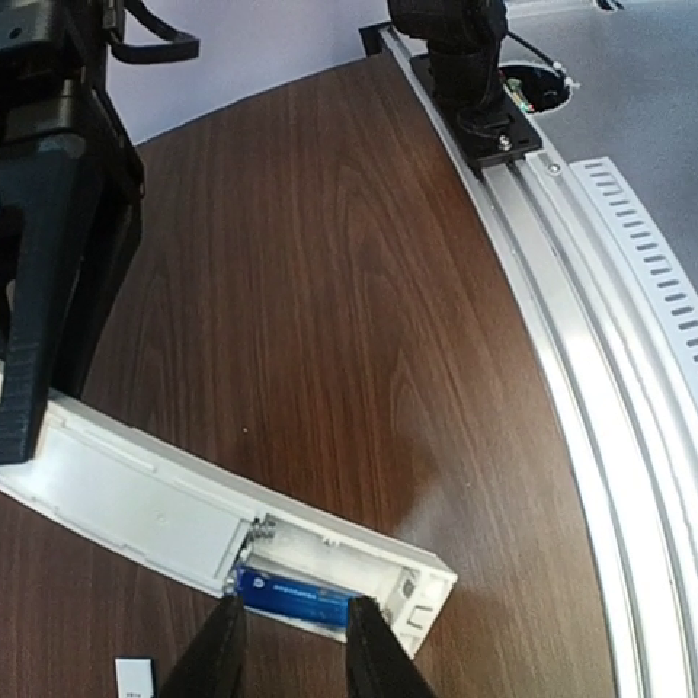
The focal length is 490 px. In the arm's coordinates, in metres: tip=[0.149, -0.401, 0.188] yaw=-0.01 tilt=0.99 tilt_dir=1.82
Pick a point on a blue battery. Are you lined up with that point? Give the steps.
Blue battery: pixel (300, 602)
Where the gripper would land, going straight down: (329, 617)
Gap right in the picture ≈ -0.007 m
Gap up in the picture ≈ 0.004 m
Picture right, in the arm's axes = (cos(yaw), sin(yaw)) = (cos(-0.01), sin(-0.01)) = (1.000, -0.010)
Picture up, in the arm's axes = (-sin(yaw), cos(yaw)) = (0.010, 1.000)
Move = gap right * picture right + gap up * picture up = -0.007 * (1.000, -0.010) + 0.004 * (0.010, 1.000) = (-0.007, 0.004) m
Goal = tip + move = (0.149, -0.401) + (-0.007, 0.004) = (0.142, -0.397) m
Distance to move = sqrt((-0.007)^2 + 0.004^2) = 0.008 m
Lined up (within 0.02 m)? 0.008 < 0.02, so yes
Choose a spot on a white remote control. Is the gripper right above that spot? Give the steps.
White remote control: pixel (105, 487)
Where the gripper would land, going straight down: (329, 617)
Gap right in the picture ≈ -0.047 m
Gap up in the picture ≈ 0.029 m
Picture right, in the arm's axes = (cos(yaw), sin(yaw)) = (cos(-0.01), sin(-0.01)) = (1.000, -0.010)
Picture up, in the arm's axes = (-sin(yaw), cos(yaw)) = (0.010, 1.000)
Move = gap right * picture right + gap up * picture up = -0.047 * (1.000, -0.010) + 0.029 * (0.010, 1.000) = (-0.047, 0.029) m
Goal = tip + move = (0.149, -0.401) + (-0.047, 0.029) = (0.102, -0.372) m
Distance to move = sqrt((-0.047)^2 + 0.029^2) = 0.055 m
Lined up (within 0.02 m)? 0.055 >= 0.02, so no
